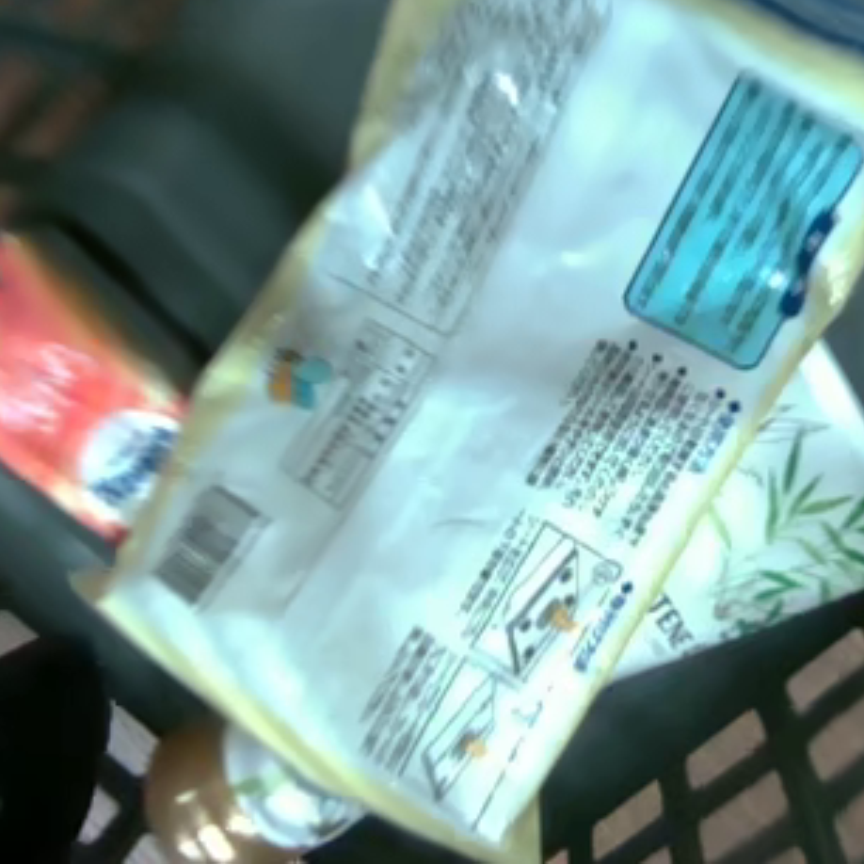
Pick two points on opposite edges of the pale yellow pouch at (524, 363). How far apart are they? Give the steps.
Actual size: about 11.5 cm
Endpoints: (289, 249), (731, 464)
Apparent size = sqrt((731 - 289)^2 + (464 - 249)^2) = 492 px
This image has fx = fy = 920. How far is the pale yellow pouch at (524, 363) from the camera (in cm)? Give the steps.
Depth = focal length * actual size / apparent size = 920 * 11.5 / 492 = 21.5 cm
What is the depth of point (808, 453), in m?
0.227
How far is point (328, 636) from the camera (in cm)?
20.2
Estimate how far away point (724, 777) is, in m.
0.238
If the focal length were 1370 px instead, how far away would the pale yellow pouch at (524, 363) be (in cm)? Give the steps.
Depth = focal length * actual size / apparent size = 1370 * 11.5 / 492 = 32.0 cm
